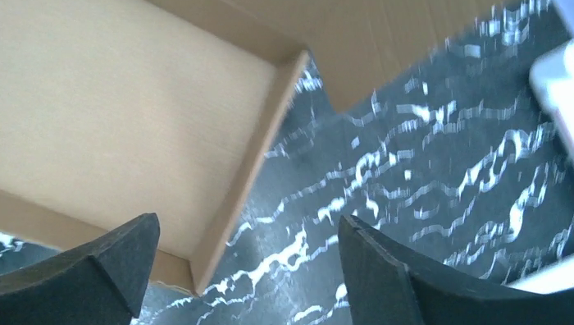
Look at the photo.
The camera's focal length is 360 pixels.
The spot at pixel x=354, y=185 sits 13.1 in from the camera.
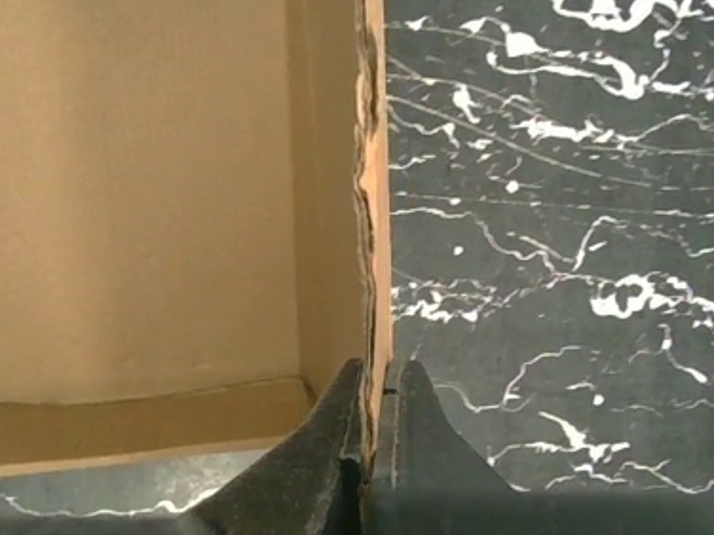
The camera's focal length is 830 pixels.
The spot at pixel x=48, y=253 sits 14.4 in from the camera.
